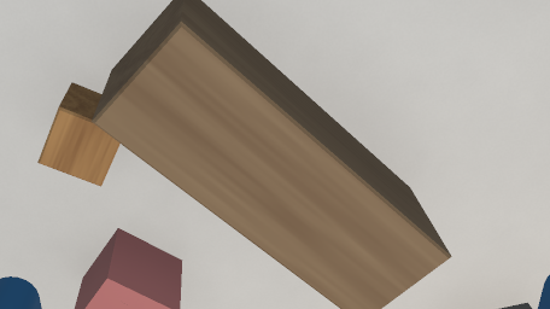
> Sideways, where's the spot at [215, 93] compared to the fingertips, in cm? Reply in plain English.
I need to move sideways to line up with the spot at [215, 93], and the move is 1.2 cm to the left.
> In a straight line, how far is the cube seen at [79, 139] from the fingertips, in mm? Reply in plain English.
Right now, the cube seen at [79, 139] is 105 mm from the gripper tips.
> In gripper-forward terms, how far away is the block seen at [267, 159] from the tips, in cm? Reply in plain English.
Only counting the approach direction, the block seen at [267, 159] is forward of the fingertip plane by 6.9 cm.
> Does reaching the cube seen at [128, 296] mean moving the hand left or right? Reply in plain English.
To reach the cube seen at [128, 296], the hand has to go left.
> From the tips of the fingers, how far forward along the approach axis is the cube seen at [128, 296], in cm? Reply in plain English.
Measured along the approach axis, the fingertips are short of the cube seen at [128, 296] by 8.3 cm.
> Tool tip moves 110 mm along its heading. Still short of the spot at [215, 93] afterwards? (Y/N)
N
